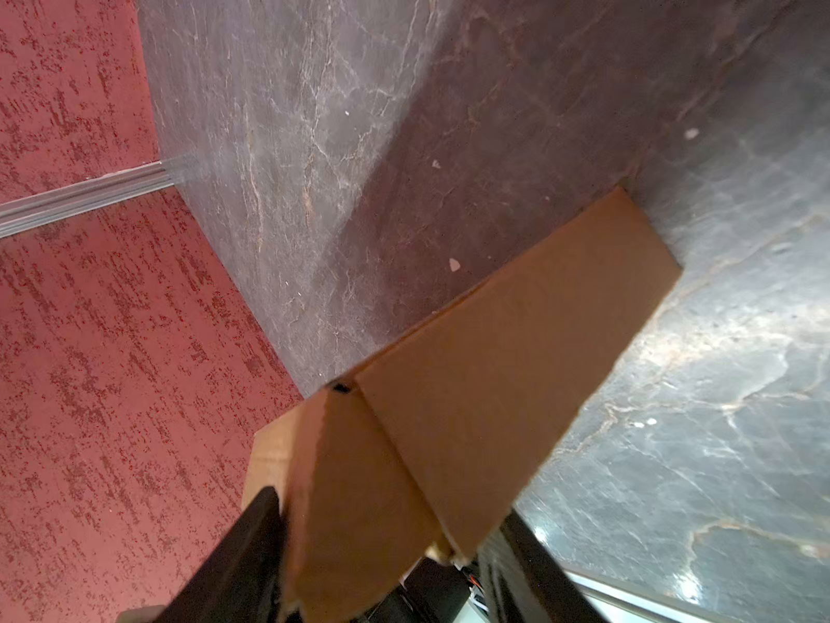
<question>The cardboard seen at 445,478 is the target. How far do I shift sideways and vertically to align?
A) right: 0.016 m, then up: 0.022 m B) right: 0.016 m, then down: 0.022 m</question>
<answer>A</answer>
